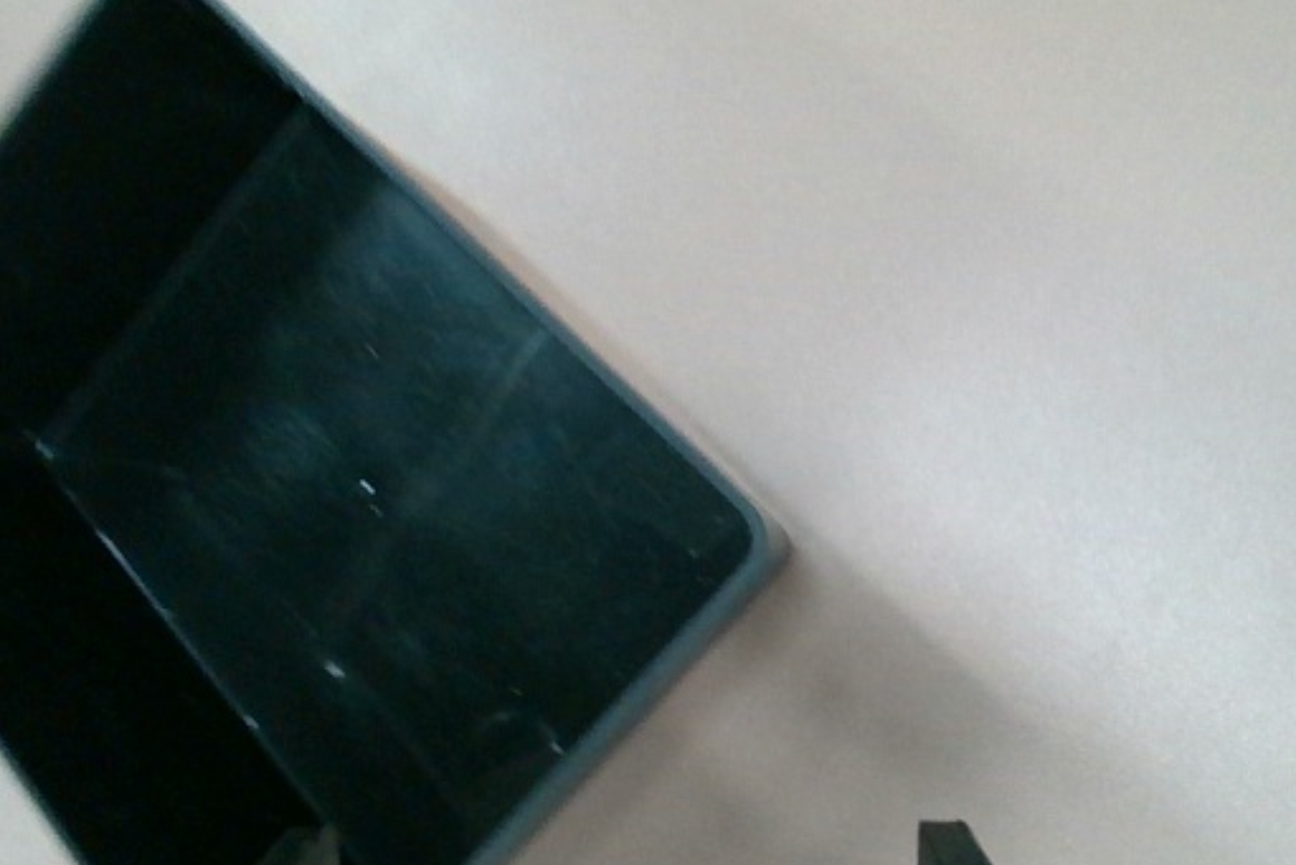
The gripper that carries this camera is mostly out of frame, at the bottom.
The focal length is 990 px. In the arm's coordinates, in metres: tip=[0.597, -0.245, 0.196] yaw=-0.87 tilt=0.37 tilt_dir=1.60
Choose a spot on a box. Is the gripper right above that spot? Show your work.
Box: pixel (259, 604)
Where the gripper would land: (822, 701)
Offset right in the image ≈ -0.244 m
Offset up in the image ≈ 0.035 m
Image right, in the arm's axes = (cos(yaw), sin(yaw)) = (cos(-0.87), sin(-0.87)) = (0.645, -0.764)
Image up, in the arm's axes = (-sin(yaw), cos(yaw)) = (0.764, 0.645)
Move = offset right * image right + offset up * image up = -0.244 * (0.645, -0.764) + 0.035 * (0.764, 0.645) = (-0.131, 0.209) m
New position = tip + move = (0.597, -0.245) + (-0.131, 0.209) = (0.466, -0.036) m
Distance to move = sqrt((-0.131)^2 + 0.209^2) = 0.247 m
Lined up (within 0.02 m)? 0.247 >= 0.02, so no
